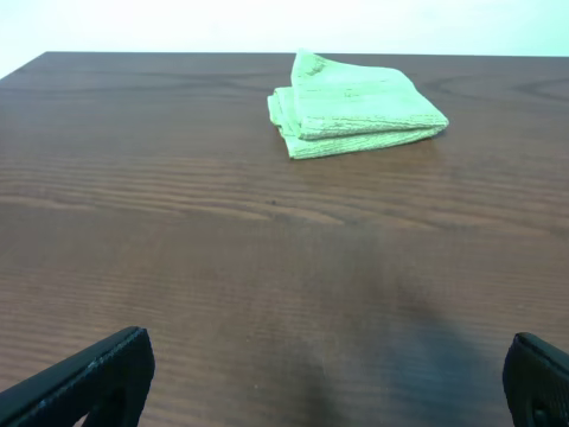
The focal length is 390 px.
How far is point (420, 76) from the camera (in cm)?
50.1
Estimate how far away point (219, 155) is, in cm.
38.7
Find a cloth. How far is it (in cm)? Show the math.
Location: (350, 108)
Edges: (270, 109), (415, 88)
Apparent size = √((415 - 270)² + (109 - 88)²) = 147 px
Actual size ≈ 15.3 cm
Depth = focal length × actual size / apparent size = 390 × 15.3 / 147 = 40.6 cm
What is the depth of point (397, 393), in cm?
21.6
